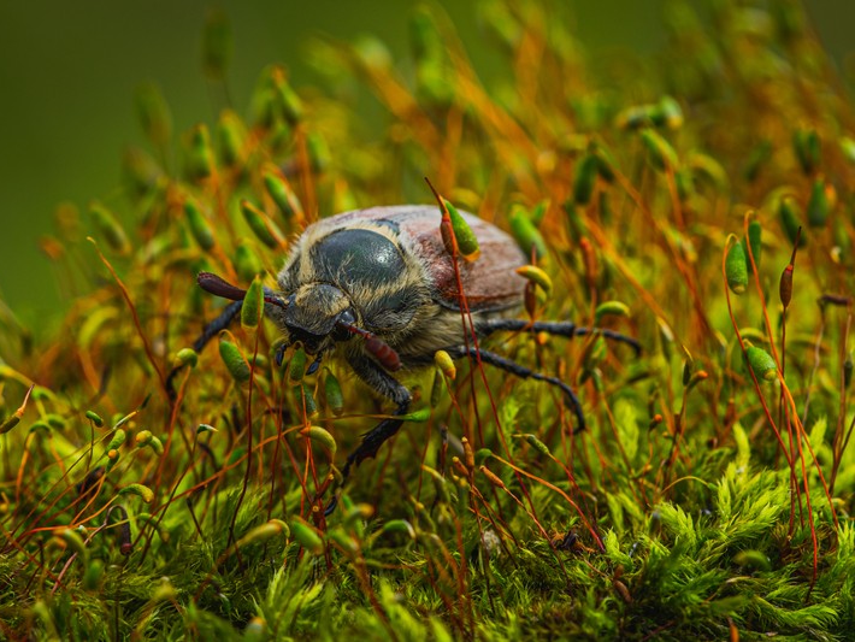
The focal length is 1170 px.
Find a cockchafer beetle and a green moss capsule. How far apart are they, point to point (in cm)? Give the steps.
Cockchafer beetle: pixel (395, 302), depth ≈ 6.1 cm
Green moss capsule: pixel (217, 45), depth ≈ 7.5 cm
Gap in the image plane ≈ 2.0 cm
Depth gap = 7.5 − 6.1 = 1.4 cm
Straight-line distance = √(gap in the image plane² + depth gap²) = √(2.0² + 1.4²) = 2.4 cm
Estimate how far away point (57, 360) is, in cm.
7.0
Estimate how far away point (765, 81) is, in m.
0.083
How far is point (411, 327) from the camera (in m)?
0.062
